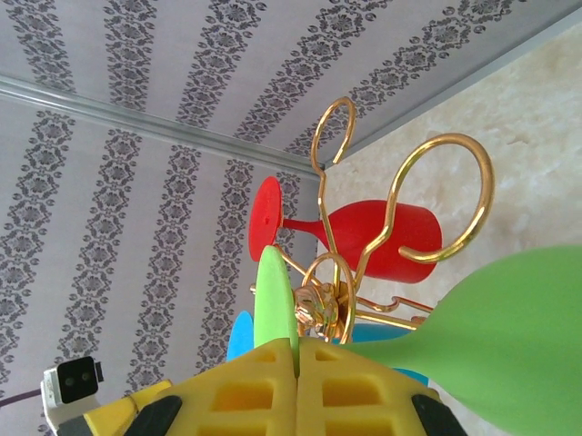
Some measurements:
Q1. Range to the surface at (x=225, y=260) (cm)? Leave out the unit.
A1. 85.0

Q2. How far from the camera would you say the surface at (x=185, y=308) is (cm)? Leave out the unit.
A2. 79.5

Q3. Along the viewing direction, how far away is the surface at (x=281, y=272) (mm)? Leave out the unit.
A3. 109

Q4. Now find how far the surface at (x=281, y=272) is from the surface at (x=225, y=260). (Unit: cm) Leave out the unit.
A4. 76.1

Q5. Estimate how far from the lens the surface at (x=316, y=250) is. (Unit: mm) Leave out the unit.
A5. 887

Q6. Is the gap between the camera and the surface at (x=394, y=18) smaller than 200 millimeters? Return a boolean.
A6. false

